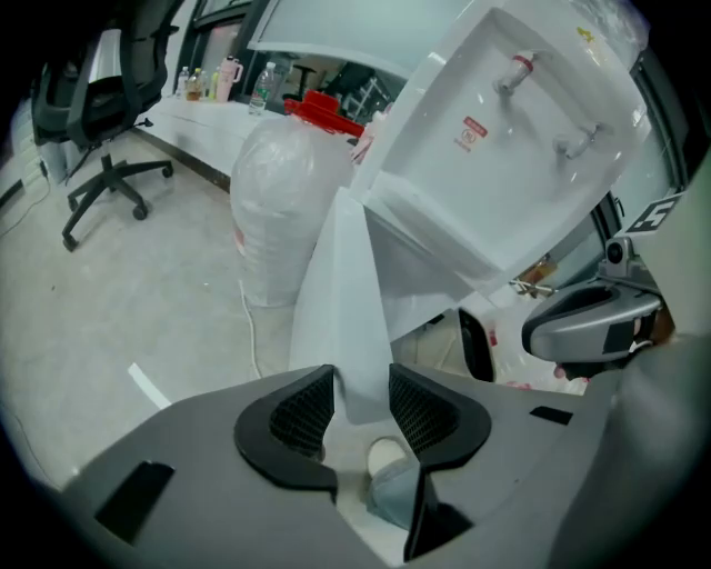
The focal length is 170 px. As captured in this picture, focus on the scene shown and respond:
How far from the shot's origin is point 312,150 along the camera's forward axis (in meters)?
0.215

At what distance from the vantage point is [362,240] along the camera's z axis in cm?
15.1

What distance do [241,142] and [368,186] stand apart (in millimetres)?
714

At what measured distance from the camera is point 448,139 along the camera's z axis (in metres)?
0.167

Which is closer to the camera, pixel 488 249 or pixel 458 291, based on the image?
pixel 488 249

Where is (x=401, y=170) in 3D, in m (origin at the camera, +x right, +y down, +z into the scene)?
(0.063, -0.162, 0.214)

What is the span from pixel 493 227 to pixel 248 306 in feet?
1.992

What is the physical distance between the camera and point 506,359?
448 mm

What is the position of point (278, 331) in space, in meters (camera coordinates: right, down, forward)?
(-0.232, 0.144, 0.451)

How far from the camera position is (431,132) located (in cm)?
16.9

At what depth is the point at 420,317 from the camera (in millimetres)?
393

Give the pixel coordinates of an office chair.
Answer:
(96, 132)

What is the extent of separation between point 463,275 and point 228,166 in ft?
3.251

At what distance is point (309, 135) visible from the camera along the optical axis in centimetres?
19.8

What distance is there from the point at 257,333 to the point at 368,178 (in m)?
0.464

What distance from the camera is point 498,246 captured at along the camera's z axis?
220 mm

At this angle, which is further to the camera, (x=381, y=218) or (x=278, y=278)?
(x=278, y=278)

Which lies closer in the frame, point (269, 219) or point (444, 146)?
point (444, 146)
